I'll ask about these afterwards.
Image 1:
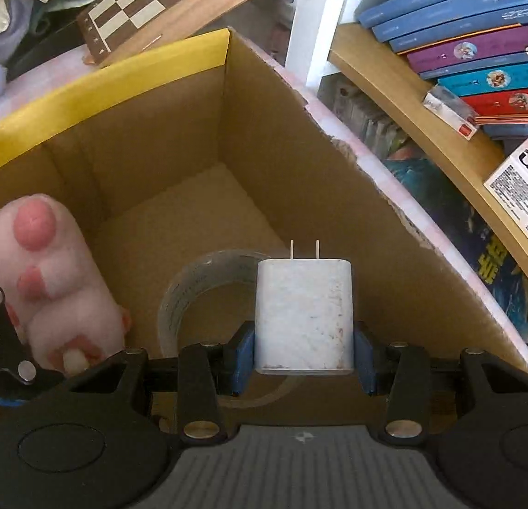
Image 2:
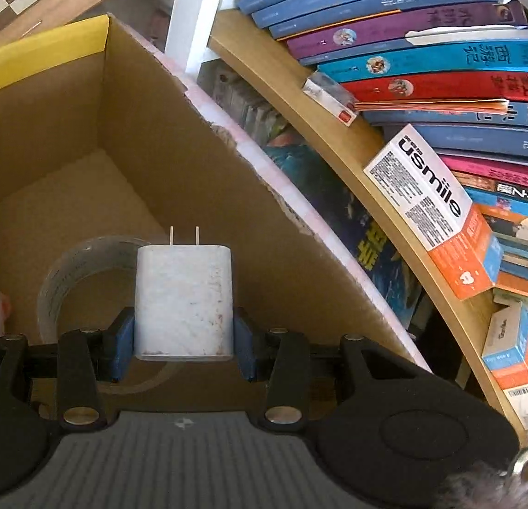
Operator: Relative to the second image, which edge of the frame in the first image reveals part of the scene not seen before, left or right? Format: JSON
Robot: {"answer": "left"}
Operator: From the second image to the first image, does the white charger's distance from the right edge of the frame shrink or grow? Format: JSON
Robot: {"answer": "shrink"}
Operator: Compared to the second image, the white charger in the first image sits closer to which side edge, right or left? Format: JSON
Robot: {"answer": "right"}
